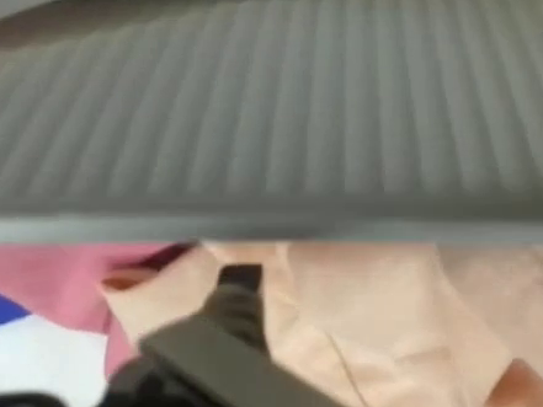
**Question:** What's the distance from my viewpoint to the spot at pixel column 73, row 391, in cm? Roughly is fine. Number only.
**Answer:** 38

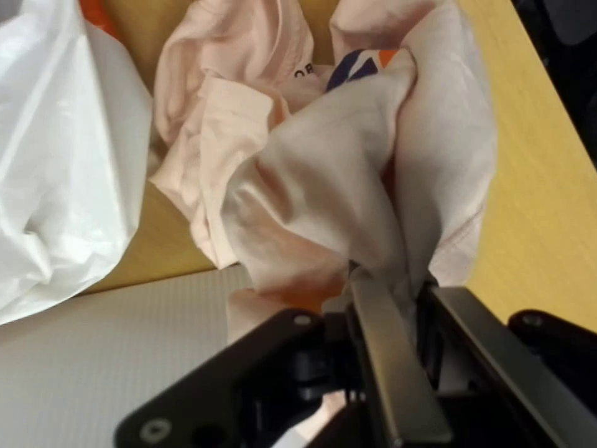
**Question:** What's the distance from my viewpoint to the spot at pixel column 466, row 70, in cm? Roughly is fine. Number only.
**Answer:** 15

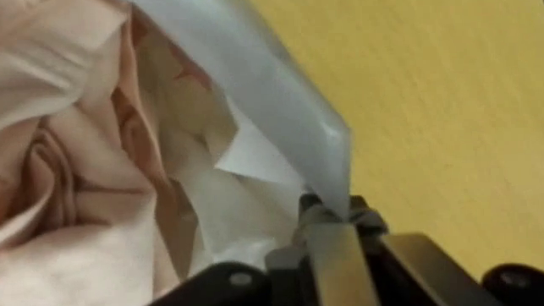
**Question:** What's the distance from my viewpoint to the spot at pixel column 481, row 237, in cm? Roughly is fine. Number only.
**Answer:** 53

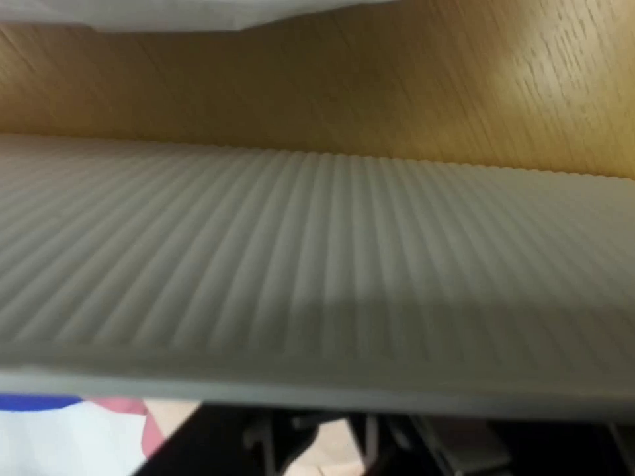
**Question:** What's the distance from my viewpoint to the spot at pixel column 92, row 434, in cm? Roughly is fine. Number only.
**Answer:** 30

